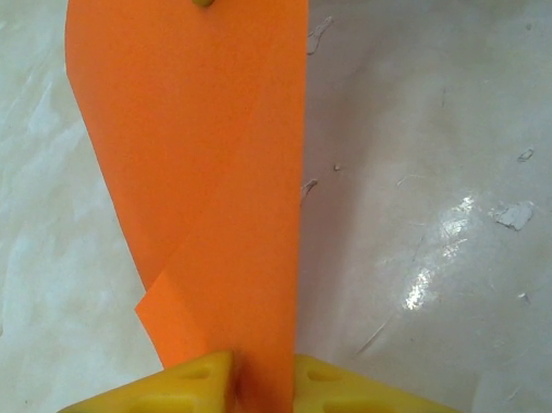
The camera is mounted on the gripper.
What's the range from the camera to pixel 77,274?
13.3 cm.
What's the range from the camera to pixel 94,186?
14.2 cm.
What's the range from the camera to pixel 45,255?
13.9 cm.
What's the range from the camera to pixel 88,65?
14.5 cm.
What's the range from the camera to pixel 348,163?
12.1 cm.
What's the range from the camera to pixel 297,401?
7.0 cm.
